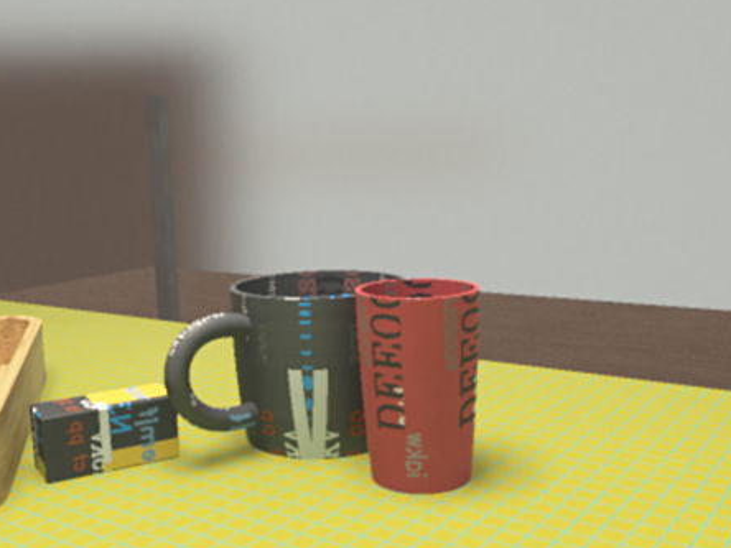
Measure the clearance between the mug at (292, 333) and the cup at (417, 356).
around 0.6 cm

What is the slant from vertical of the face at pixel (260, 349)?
around 2°

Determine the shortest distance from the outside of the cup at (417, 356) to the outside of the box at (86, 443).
around 8.0 cm

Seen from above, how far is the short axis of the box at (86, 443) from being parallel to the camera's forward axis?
around 31°

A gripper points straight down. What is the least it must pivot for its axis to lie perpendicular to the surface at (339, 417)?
around 84°

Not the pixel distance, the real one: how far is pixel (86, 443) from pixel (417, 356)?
around 13.6 cm

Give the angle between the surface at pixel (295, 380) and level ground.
around 87°

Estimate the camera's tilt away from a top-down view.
around 81°

